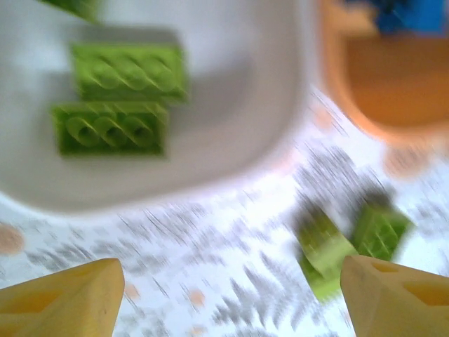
**wondering how long the green brick at [95, 128] is
In millimeters, please. A rough figure will do. Digits only.**
63

**Would you mind estimating how wide the green brick at [95, 128] is? In millimeters, please. A rough figure will do. Digits only.**
29

**How far is the white bowl at [247, 47] located from the green brick at [95, 128]? In millimeters, please. A rough figure will do. Digits only.**
103

**which is deeper the green brick at [95, 128] or the studded green lego at [381, 227]**
studded green lego

